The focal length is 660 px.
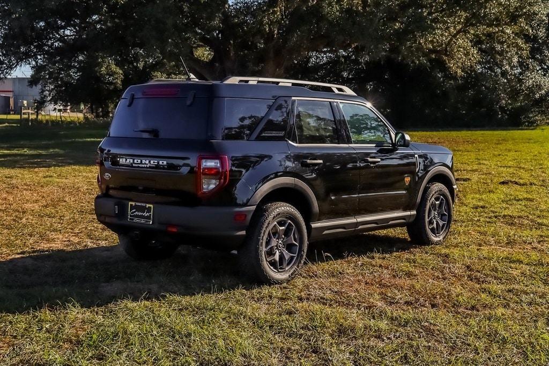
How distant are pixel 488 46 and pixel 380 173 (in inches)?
941

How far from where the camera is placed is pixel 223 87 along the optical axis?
19.3 ft

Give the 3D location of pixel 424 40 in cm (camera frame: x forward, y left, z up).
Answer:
(2277, -515, 488)

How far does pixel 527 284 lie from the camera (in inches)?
236

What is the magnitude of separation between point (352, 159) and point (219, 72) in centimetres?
1926

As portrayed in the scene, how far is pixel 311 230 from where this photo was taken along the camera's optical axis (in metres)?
6.38

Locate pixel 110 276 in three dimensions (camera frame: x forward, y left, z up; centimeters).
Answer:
(627, 155, -88)

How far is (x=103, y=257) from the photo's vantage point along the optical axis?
7.14m

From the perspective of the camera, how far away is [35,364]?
4047 millimetres

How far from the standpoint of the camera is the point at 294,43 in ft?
73.4

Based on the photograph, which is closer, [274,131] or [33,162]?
[274,131]

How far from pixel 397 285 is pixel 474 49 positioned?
23.4 m

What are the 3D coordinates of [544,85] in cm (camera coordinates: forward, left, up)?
(3616, -1477, 533)

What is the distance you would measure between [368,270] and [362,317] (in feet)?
5.15

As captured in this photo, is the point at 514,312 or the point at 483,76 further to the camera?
the point at 483,76

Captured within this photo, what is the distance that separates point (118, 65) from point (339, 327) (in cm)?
2207

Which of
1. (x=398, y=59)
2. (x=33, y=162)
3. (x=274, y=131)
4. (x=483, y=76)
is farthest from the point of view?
(x=483, y=76)

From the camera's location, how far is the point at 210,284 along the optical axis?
19.4ft

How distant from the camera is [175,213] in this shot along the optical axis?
18.5 ft

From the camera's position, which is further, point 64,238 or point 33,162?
point 33,162

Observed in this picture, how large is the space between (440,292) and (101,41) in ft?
64.7

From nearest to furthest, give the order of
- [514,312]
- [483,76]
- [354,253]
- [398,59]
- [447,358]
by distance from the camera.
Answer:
[447,358]
[514,312]
[354,253]
[398,59]
[483,76]

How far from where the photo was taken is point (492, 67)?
36.0 meters
